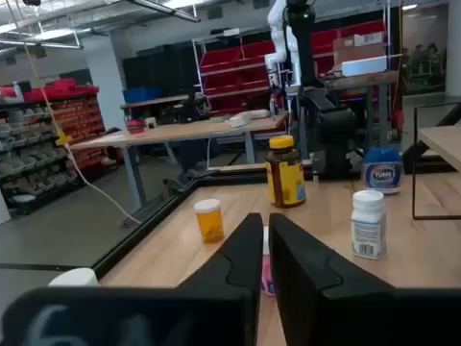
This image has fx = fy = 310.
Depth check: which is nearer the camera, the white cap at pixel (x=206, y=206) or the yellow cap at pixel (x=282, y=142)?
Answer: The white cap is nearer.
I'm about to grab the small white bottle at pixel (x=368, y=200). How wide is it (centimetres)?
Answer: That'd be about 4.4 cm.
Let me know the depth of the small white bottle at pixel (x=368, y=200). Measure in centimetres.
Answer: That's 40.8 cm.
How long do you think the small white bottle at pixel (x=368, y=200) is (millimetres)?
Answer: That's around 93 mm.
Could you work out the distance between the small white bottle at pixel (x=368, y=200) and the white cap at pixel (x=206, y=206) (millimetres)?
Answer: Best guess: 254 mm.
